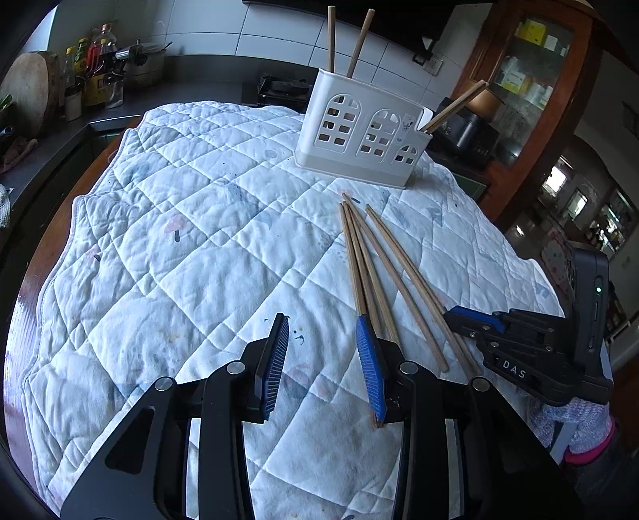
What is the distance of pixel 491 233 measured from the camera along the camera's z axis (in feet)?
1.354

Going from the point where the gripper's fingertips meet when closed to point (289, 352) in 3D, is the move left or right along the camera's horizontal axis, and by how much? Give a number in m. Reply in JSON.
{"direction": "left", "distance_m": 0.022}

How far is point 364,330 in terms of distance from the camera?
0.108 metres

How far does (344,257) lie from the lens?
0.238 metres

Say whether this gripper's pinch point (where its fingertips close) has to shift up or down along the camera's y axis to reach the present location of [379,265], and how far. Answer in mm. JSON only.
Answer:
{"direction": "up", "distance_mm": 27}

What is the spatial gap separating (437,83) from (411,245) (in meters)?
1.321

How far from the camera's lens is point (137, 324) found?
13.3cm

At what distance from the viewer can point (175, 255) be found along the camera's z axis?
0.181 meters

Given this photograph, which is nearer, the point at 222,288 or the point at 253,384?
the point at 253,384

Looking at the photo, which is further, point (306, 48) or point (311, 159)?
point (306, 48)

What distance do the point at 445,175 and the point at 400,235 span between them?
0.378 metres

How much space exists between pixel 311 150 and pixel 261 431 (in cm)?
32.4

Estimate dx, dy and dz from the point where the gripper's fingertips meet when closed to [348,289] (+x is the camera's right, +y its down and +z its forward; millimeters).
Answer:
(23, -8, 83)

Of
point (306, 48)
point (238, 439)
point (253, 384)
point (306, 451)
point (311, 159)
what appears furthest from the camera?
point (306, 48)

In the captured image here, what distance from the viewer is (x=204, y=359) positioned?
0.137 meters

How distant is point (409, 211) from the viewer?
1.143 ft

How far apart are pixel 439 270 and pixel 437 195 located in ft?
0.742

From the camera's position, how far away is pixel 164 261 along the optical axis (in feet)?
0.571

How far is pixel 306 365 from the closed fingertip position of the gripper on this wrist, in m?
0.047

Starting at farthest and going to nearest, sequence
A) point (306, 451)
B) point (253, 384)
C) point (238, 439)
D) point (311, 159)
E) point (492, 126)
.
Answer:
point (492, 126), point (311, 159), point (306, 451), point (253, 384), point (238, 439)

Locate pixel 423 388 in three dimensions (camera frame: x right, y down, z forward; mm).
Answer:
(32, 41, 66)

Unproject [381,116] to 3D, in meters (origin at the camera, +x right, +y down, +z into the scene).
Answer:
(0.079, -0.191, 0.286)

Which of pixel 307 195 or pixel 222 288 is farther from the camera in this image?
pixel 307 195

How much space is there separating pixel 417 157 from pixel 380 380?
1.239 feet

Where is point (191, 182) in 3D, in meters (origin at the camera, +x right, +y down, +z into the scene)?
(-0.153, -0.088, 0.249)

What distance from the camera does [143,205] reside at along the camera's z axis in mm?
205

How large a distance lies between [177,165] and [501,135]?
1428 mm
